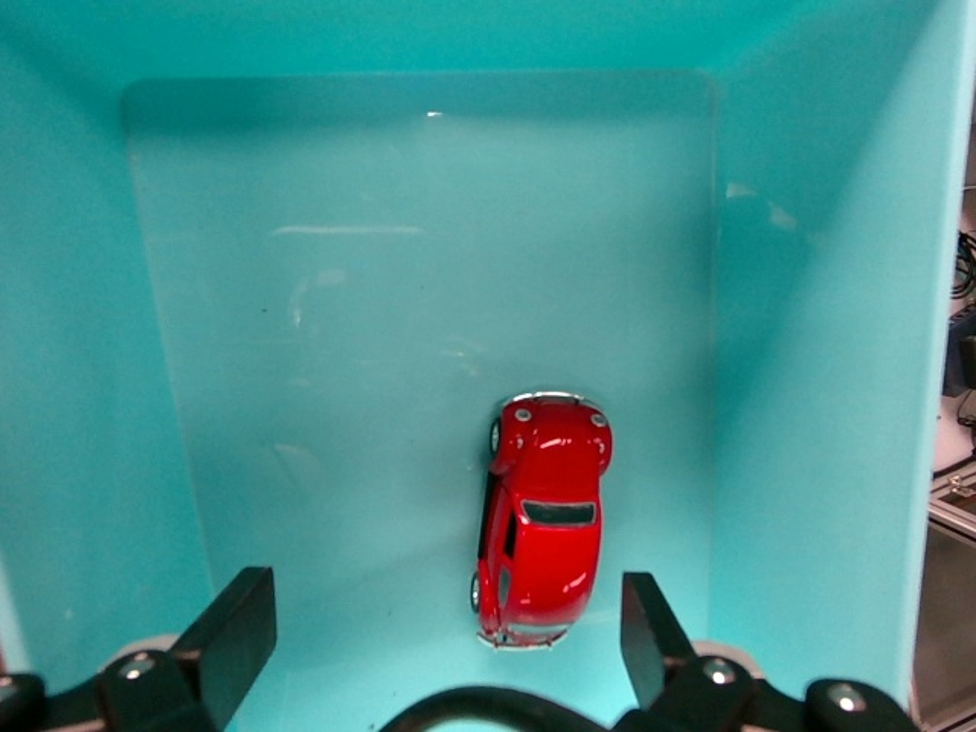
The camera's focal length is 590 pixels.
> Where does the bright turquoise rectangular box @ (310, 229) lie vertically with respect to the gripper's line of approach, according to the wrist camera? Tell me briefly.
Looks like 10.4 centimetres up.
> What's the left-right and up-down distance between where the gripper is pointing and the red beetle toy @ (551, 446)? Answer in a sentence.
Go 3.3 centimetres to the right and 2.4 centimetres up.
> How far left or right of the fingertips is the bright turquoise rectangular box @ (310, 229)? Tell me briefly.
Just about 5.4 centimetres to the left.
> Depth of the red beetle toy @ (551, 446) from the viewer? Answer in a sentence.
The red beetle toy @ (551, 446) sits about 21.9 centimetres away.
> Along the direction of approach, how far does the bright turquoise rectangular box @ (310, 229) lie ahead of the tips? Tell me briefly.
Something like 6.2 centimetres.
